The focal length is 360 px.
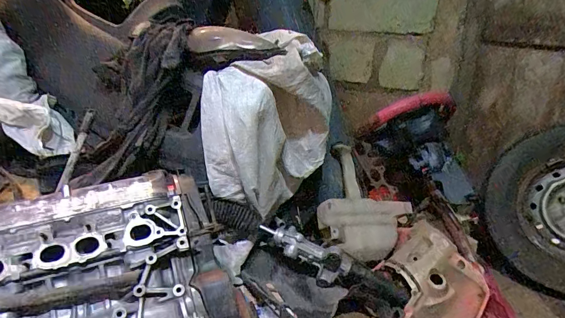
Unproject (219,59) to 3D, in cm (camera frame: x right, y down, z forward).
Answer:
(-16.4, -25.8, 93.9)

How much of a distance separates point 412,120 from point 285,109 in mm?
469

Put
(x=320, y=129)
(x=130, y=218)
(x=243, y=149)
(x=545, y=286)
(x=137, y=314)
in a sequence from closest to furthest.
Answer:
(x=137, y=314) → (x=130, y=218) → (x=243, y=149) → (x=320, y=129) → (x=545, y=286)

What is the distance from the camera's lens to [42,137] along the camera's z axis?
1.131m

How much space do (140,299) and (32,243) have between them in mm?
230

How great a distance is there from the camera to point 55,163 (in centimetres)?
106.9

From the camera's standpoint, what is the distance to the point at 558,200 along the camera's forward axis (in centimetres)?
120.1

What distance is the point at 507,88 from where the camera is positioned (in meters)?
1.299

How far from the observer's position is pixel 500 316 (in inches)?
37.02

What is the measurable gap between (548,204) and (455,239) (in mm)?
355

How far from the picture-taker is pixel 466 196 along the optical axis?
1.253 metres

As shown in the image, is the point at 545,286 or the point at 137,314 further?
the point at 545,286

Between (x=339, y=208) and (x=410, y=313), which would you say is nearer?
(x=410, y=313)

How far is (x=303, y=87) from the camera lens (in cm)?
92.0

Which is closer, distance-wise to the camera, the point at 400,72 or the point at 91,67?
the point at 91,67

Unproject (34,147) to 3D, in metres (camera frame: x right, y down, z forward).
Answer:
(-0.773, -0.037, 1.129)

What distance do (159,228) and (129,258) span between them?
0.082 metres

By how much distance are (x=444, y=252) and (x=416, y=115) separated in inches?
17.26

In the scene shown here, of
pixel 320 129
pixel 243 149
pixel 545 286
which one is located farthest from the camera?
pixel 545 286

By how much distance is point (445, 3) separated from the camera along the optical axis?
3.989 feet

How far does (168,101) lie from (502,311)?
1.081m

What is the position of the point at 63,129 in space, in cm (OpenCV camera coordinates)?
(-71.9, -9.7, 118.9)

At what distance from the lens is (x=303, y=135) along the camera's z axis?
103.5 centimetres
